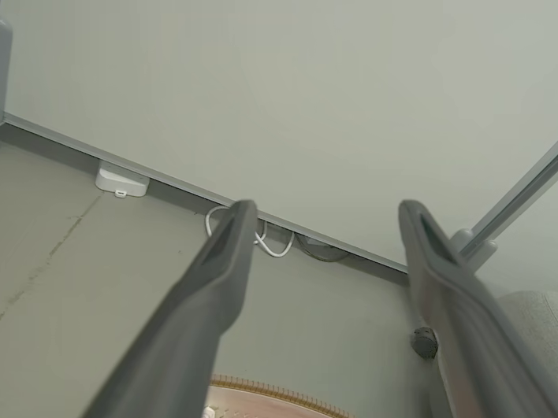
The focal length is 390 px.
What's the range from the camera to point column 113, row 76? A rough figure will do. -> 0.67 meters
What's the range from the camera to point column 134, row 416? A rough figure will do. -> 0.06 meters
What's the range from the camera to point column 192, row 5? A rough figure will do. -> 0.58 meters
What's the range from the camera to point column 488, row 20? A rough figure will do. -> 0.55 meters
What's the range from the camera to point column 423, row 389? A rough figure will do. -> 0.75 meters
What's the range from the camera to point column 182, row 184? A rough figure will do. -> 0.79 meters
